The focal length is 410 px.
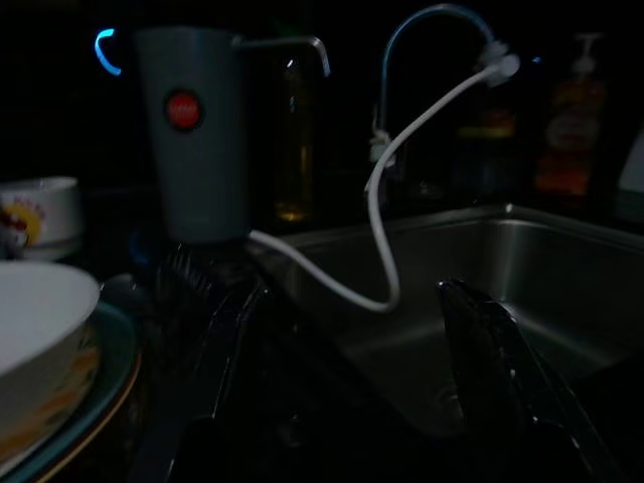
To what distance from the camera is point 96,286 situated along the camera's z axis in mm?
231

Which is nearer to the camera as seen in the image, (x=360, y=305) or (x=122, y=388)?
(x=122, y=388)

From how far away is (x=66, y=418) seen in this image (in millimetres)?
194

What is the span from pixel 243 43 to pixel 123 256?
10.61 inches

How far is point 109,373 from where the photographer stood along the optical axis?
0.735 feet

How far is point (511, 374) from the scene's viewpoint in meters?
0.072

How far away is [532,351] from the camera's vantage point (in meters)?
0.076

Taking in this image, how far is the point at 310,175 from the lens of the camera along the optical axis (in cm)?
58.7

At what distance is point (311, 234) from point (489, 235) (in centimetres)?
32.7

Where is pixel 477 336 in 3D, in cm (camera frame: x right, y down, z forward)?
(3.2, 2.0, 8.6)

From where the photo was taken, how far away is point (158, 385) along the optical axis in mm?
229

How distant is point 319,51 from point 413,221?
32.6 cm

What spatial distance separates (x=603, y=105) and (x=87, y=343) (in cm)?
82.9

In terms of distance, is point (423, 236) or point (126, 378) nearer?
point (126, 378)

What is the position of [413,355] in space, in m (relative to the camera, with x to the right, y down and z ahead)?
(0.137, 0.181, 0.639)

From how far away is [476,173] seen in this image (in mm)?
753

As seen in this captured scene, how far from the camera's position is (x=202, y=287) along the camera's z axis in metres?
0.338

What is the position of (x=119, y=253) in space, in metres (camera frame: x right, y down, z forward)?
(-0.234, 0.015, 0.467)

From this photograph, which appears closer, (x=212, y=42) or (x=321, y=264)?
(x=212, y=42)

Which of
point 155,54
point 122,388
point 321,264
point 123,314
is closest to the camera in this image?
point 122,388

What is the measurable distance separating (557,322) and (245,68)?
0.606 m

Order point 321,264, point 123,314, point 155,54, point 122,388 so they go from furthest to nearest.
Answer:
point 321,264 > point 155,54 > point 123,314 > point 122,388

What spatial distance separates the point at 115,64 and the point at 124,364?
44.1 cm
